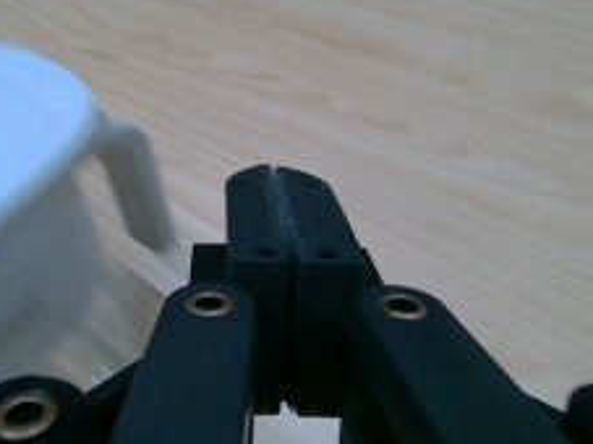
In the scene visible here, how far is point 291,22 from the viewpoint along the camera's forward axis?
0.382 metres

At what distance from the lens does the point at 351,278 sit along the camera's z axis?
80mm

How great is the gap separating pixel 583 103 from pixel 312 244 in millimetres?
293

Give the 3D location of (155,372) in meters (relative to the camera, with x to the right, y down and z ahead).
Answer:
(-0.015, 0.016, 0.060)

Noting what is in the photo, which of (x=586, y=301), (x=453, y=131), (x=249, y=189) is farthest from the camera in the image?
(x=453, y=131)

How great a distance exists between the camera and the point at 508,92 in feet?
1.082

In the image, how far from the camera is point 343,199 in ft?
0.886

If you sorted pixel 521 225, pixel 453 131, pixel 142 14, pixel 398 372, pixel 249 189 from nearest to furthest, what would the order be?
pixel 398 372 → pixel 249 189 → pixel 521 225 → pixel 453 131 → pixel 142 14

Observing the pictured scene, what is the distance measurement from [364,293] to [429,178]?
0.213 metres

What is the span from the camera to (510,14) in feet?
1.286

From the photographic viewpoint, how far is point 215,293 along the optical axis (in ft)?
0.247

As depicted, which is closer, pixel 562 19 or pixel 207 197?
pixel 207 197

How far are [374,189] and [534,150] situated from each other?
0.086m

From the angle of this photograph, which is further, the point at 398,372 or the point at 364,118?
the point at 364,118

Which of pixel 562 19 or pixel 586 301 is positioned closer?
pixel 586 301

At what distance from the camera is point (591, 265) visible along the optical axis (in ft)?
0.816

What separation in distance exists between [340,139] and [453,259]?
88 millimetres

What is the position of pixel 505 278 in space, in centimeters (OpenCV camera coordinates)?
(8.4, 2.2, 24.3)

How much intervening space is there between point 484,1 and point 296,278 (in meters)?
0.384

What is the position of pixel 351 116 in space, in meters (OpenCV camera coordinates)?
(0.029, -0.058, 0.313)

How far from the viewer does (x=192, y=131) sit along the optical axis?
0.301m

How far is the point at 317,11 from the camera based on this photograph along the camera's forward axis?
39.2 cm

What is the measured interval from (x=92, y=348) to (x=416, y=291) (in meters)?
0.169
